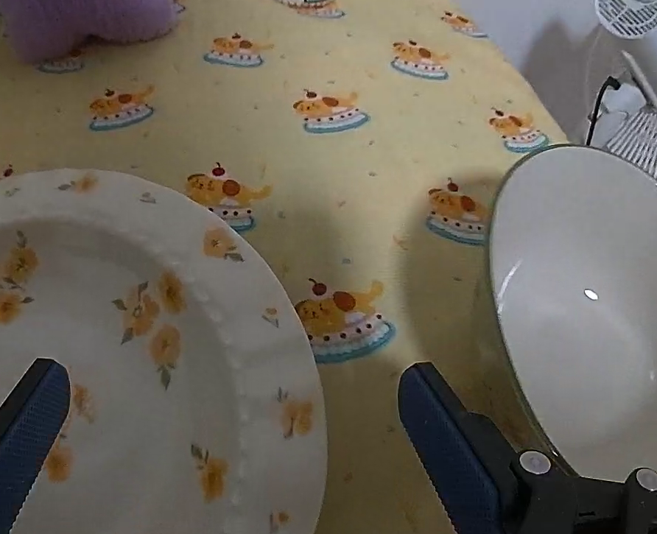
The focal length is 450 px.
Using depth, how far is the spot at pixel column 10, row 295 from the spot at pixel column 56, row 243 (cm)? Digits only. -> 3.1
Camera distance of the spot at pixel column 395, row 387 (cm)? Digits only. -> 16.9
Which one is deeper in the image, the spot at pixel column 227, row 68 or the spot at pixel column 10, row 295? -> spot at pixel column 227, row 68
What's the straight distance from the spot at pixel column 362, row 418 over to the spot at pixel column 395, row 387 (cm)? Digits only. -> 1.8
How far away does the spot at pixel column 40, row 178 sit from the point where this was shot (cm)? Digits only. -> 15.7
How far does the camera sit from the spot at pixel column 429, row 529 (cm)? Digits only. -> 14.4
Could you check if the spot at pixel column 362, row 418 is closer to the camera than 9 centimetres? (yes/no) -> no
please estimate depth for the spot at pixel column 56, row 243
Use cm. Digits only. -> 15.4
